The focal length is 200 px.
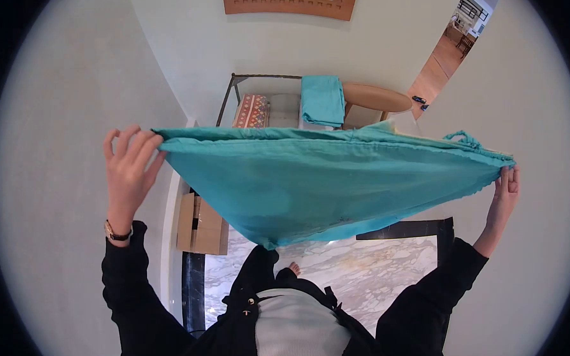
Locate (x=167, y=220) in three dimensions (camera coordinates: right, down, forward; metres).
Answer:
(-0.797, 0.283, 1.141)

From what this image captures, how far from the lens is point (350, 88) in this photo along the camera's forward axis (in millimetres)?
938

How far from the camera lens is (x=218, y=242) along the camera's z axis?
1208 mm

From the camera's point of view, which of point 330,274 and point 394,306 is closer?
point 394,306

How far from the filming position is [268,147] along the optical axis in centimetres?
21.5

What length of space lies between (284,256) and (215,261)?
53.2 cm

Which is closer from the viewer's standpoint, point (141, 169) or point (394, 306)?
point (141, 169)

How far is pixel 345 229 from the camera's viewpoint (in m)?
1.012

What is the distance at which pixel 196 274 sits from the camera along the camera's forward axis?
1.305 m

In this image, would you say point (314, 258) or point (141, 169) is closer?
point (141, 169)

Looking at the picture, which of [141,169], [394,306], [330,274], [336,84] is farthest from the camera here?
[330,274]

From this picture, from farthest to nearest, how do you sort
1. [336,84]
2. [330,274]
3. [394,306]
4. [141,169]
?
[330,274] → [336,84] → [394,306] → [141,169]

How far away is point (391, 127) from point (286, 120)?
1.255m

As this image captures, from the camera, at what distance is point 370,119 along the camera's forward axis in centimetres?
121.4

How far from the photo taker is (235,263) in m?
1.352

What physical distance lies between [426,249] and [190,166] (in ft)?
6.674

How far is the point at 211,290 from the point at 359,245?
122.7cm

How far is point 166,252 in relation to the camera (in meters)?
1.062

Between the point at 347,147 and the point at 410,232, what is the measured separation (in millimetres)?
1728

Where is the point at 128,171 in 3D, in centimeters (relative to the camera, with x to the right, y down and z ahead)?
(-19.6, -1.0, 18.8)

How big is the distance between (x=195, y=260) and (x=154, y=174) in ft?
4.630

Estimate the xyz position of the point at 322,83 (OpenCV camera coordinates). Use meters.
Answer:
(0.186, -0.469, 0.881)

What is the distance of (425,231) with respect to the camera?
58.62 inches
